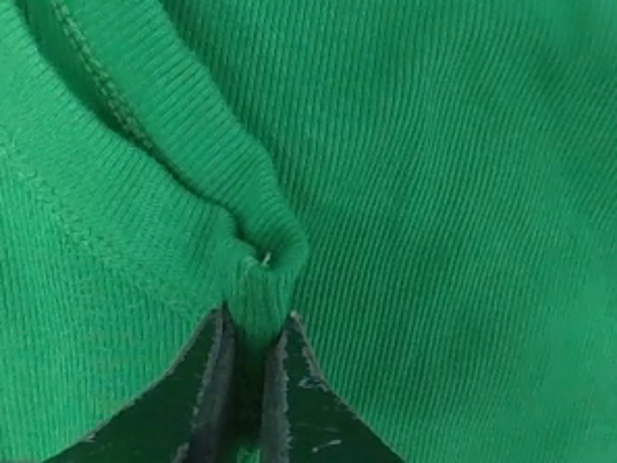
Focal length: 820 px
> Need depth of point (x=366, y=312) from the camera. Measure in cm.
The camera sees point (x=366, y=312) at a depth of 18.0 cm.
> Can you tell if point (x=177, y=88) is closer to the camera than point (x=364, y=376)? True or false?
true
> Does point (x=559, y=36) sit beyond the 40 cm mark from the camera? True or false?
false
